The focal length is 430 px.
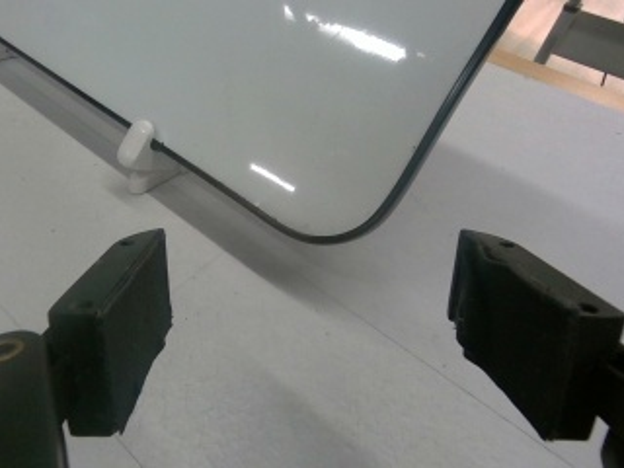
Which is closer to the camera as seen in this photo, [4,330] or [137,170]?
[4,330]

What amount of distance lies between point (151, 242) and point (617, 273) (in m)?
0.23

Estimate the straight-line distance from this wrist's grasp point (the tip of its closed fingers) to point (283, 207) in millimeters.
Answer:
57

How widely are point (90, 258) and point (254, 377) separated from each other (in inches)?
3.42

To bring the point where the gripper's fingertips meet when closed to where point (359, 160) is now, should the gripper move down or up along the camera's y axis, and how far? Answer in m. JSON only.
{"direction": "up", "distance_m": 0.033}

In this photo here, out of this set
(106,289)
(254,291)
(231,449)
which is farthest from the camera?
(254,291)

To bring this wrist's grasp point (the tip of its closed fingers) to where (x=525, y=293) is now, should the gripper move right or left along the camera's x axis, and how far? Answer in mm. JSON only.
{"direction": "right", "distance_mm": 40}

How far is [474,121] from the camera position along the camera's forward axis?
300 millimetres

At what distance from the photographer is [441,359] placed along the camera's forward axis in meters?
0.17

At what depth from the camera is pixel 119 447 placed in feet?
0.41

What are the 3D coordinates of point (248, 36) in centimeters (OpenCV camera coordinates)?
(-2.6, -8.1, 17.2)

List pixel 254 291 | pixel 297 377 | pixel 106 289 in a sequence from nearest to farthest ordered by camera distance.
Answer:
pixel 106 289 → pixel 297 377 → pixel 254 291

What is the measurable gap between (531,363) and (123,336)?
0.237 ft

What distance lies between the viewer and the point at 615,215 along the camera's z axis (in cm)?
25.2

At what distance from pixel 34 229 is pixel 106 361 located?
147 millimetres

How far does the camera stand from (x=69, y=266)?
167mm

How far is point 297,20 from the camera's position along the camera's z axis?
0.540ft

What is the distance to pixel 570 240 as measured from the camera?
0.23m

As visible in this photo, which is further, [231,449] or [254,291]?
[254,291]

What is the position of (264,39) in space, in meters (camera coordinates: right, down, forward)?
(-0.020, -0.078, 0.169)

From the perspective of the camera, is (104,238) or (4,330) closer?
(4,330)

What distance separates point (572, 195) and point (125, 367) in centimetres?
26.5

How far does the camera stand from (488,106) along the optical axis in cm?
31.9

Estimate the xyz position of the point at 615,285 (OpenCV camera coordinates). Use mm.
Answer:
(142, 24, 214)

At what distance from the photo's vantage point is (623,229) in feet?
0.80

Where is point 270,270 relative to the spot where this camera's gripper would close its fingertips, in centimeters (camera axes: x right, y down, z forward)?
(-1.7, 0.9, 7.2)

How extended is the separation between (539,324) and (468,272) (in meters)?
0.02
